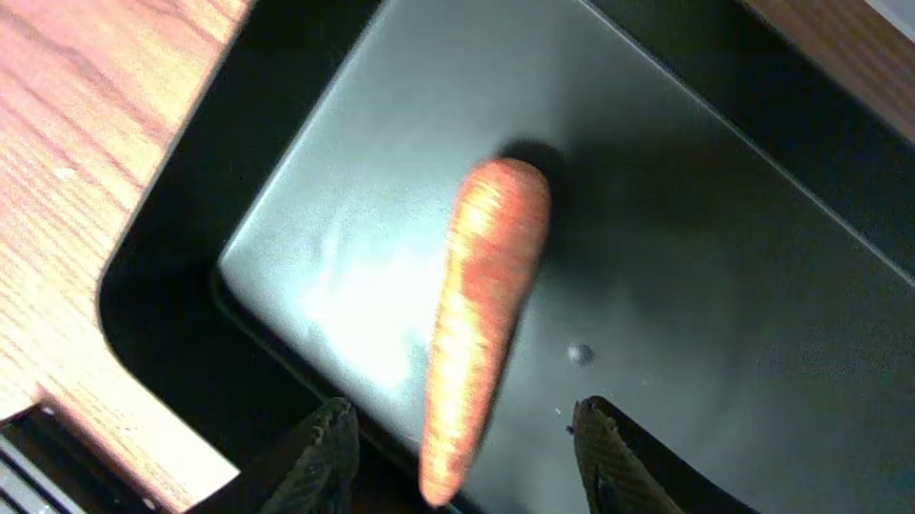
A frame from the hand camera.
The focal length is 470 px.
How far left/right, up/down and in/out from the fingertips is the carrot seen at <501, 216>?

1.1 centimeters right, 2.8 centimeters up, 4.6 centimeters forward

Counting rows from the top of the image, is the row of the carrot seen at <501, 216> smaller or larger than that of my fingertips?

smaller

